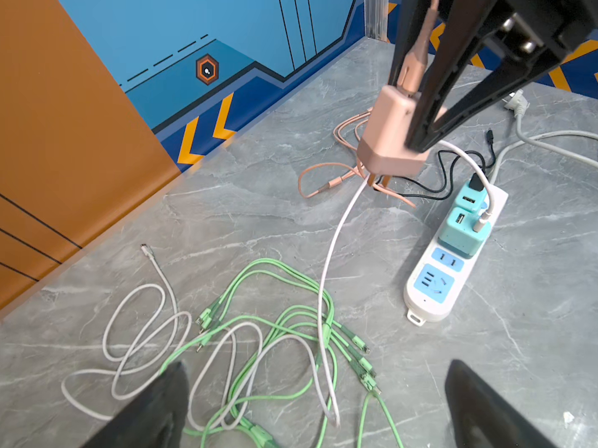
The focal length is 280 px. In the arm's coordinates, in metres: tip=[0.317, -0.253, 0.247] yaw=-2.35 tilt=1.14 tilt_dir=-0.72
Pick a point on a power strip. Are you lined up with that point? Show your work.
Power strip: pixel (434, 288)
Going straight down, the gripper lands at: (352, 425)
Error right in the image ≈ 0.100 m
Error up in the image ≈ 0.113 m
Image right, in the arm's axes = (cos(yaw), sin(yaw)) = (cos(-2.35), sin(-2.35)) = (-0.703, -0.711)
Image up, in the arm's axes = (-sin(yaw), cos(yaw)) = (0.711, -0.703)
Move = error right × image right + error up × image up = 0.100 × (-0.703, -0.711) + 0.113 × (0.711, -0.703) = (0.010, -0.151) m
Target = tip + move = (0.317, -0.253) + (0.010, -0.151) = (0.327, -0.404) m
Length of the move = √(0.010² + (-0.151)²) = 0.151 m
Lined up (within 0.02 m)? 0.151 ≥ 0.02, so no
